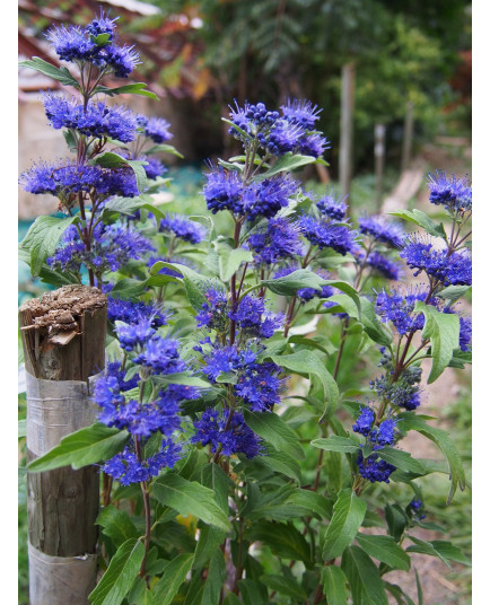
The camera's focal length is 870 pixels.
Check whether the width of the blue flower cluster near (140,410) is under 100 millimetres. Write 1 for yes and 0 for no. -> 1
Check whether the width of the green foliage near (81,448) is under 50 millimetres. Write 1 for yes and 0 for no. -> 1
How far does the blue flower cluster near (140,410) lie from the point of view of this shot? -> around 630 millimetres
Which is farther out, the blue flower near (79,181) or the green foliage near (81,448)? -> the blue flower
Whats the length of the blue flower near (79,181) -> around 96 millimetres
